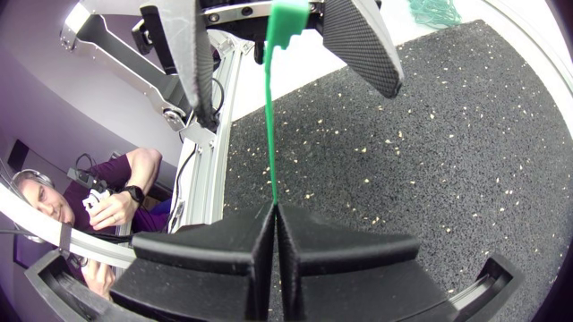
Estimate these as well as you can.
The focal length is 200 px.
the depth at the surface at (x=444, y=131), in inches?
7.0 in
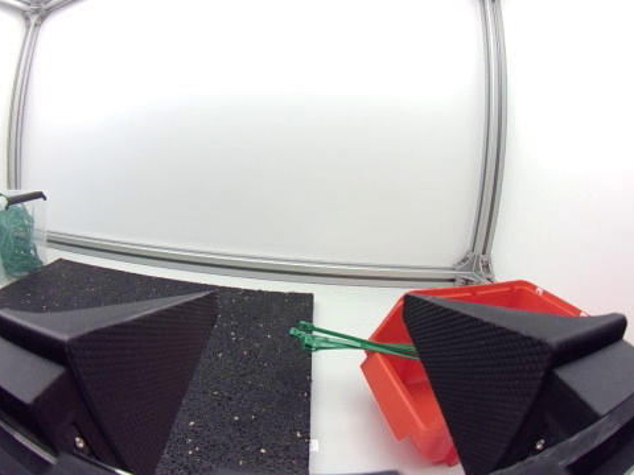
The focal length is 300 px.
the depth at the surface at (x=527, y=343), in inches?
1.7 in
